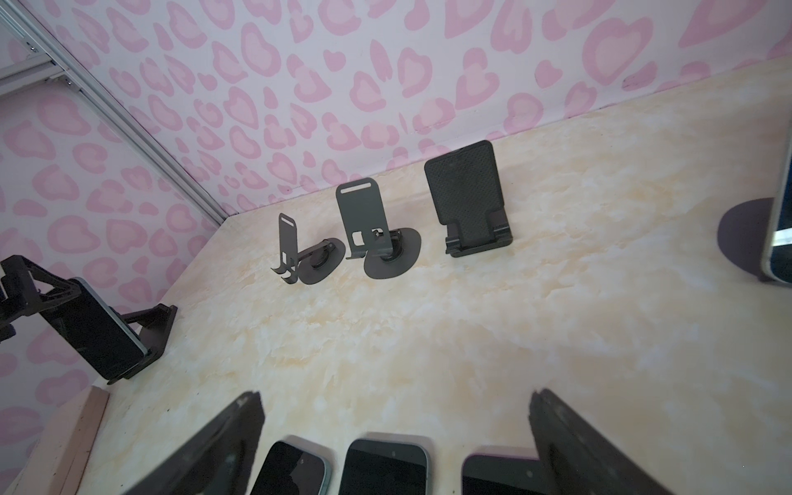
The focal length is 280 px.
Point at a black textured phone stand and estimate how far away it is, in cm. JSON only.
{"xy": [463, 179], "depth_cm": 28.1}
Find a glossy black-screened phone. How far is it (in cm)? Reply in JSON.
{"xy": [83, 320], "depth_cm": 39.8}
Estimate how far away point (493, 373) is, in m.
0.226
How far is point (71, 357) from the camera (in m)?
0.527
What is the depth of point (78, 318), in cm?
39.5
